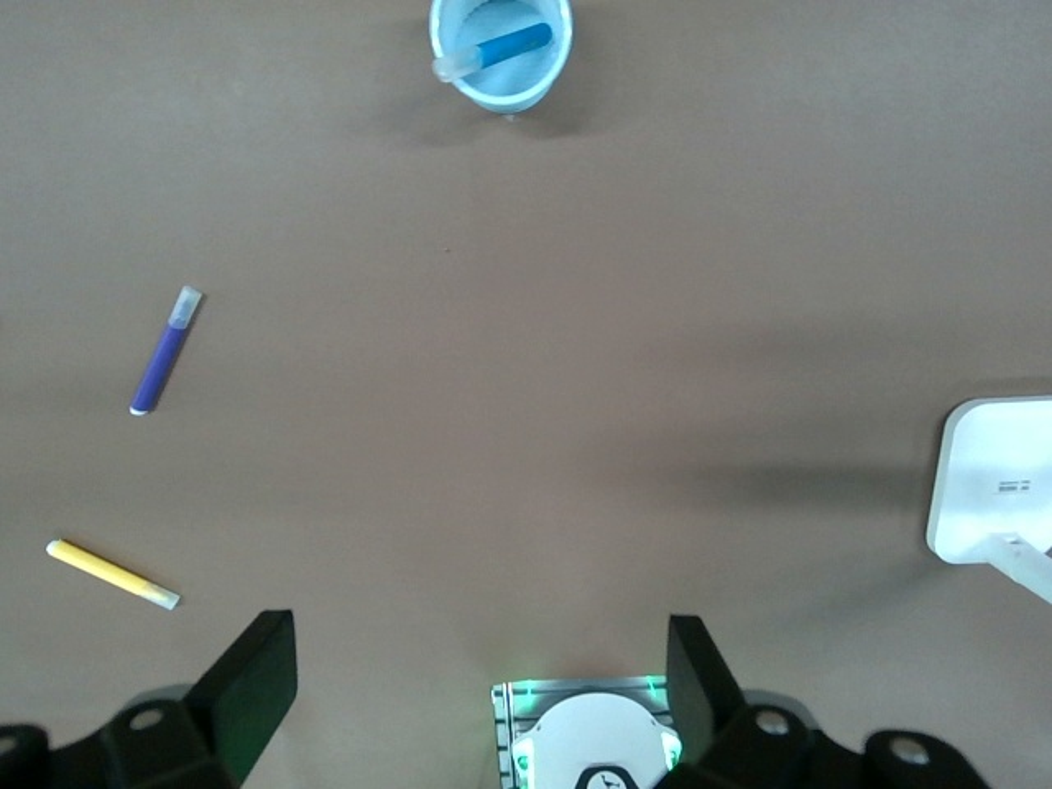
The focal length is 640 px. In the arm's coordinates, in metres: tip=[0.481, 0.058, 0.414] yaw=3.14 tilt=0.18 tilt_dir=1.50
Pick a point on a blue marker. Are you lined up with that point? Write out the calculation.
Blue marker: pixel (495, 50)
Going straight down, the gripper lands at: (518, 327)
Offset right in the image ≈ -0.011 m
Offset up in the image ≈ 0.207 m
Image right, in the arm's axes = (cos(yaw), sin(yaw)) = (cos(3.14), sin(3.14)) = (-1.000, 0.002)
Image up, in the arm's axes = (-sin(yaw), cos(yaw)) = (-0.002, -1.000)
Move = offset right * image right + offset up * image up = -0.011 * (-1.000, 0.002) + 0.207 * (-0.002, -1.000) = (0.011, -0.207) m
Goal = tip + move = (0.481, 0.058) + (0.011, -0.207) = (0.492, -0.149) m
Length of the move = sqrt(0.011^2 + (-0.207)^2) = 0.207 m
Lined up (within 0.02 m)? 0.207 >= 0.02, so no
